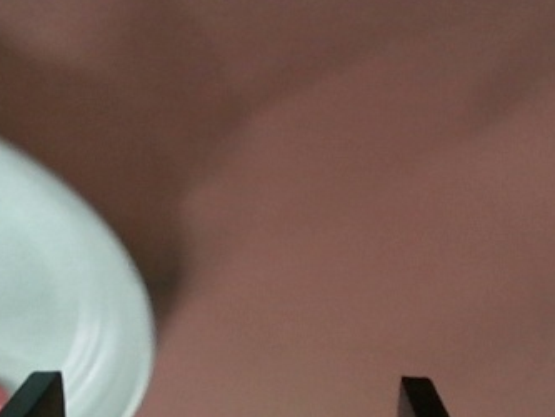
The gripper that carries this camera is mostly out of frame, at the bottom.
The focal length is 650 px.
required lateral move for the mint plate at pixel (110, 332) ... left
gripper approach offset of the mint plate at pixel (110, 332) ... 6 centimetres
